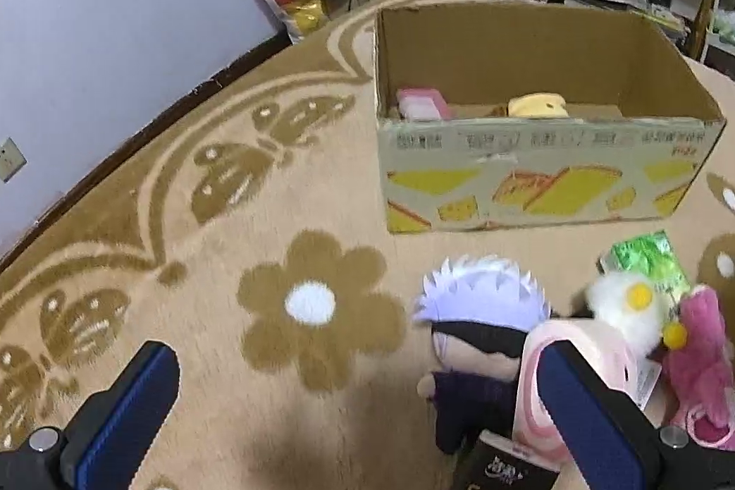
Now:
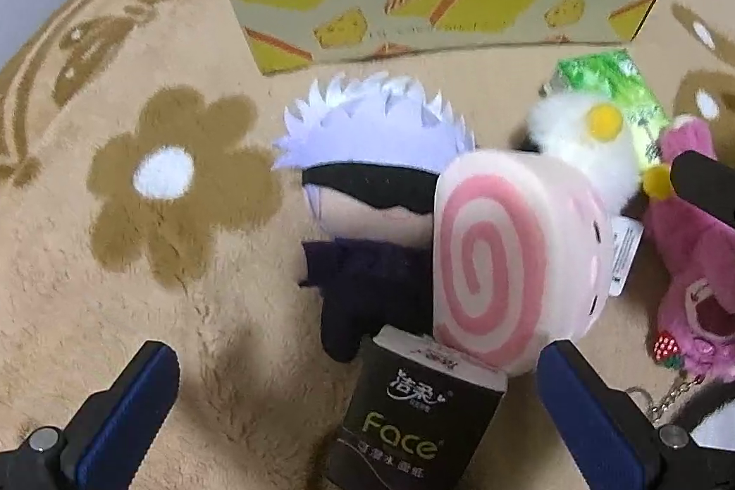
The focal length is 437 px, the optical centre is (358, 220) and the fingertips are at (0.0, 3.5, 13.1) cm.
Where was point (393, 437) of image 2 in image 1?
out of view
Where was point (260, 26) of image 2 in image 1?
[399, 201]
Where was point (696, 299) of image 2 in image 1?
[694, 418]
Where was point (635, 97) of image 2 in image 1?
[666, 270]
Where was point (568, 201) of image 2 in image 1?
[609, 354]
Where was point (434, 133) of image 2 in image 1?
[526, 305]
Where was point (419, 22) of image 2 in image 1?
[515, 208]
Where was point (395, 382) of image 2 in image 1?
[491, 465]
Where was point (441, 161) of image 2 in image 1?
[529, 324]
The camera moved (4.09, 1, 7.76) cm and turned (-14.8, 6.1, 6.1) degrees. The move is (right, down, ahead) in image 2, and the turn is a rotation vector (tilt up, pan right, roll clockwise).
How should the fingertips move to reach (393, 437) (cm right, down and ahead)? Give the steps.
Match in image 1: out of view, so can't triangulate
Depth by eye ≈ 13.0 cm
Right of the camera ≈ 1.1 cm
Down from the camera ≈ 7.1 cm
Offset = (right, down, depth) − fingertips = (1.1, 7.1, 13.0) − (0.0, 3.5, 13.1) = (1.1, 3.6, -0.1) cm
Would closing now pinch that exact spot? no
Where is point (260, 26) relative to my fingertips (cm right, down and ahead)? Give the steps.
Match in image 1: (399, 201)
Lens distortion: too large to triangulate
Depth by eye ≈ 20.0 cm
Right of the camera ≈ -4.9 cm
Down from the camera ≈ -9.8 cm
Offset = (right, down, depth) − fingertips = (-4.9, -9.8, 20.0) − (0.0, 3.5, 13.1) = (-4.9, -13.3, 6.9) cm
Would closing now pinch that exact spot? no
